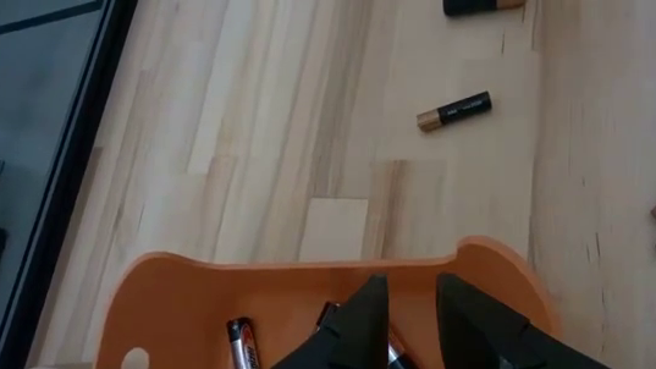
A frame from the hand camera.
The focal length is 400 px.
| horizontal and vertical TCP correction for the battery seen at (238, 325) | Left: 9 centimeters, then down: 8 centimeters. |
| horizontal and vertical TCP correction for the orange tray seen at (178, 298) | Left: 12 centimeters, then down: 6 centimeters. |
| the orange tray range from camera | 22 centimeters. |
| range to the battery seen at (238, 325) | 24 centimeters. |
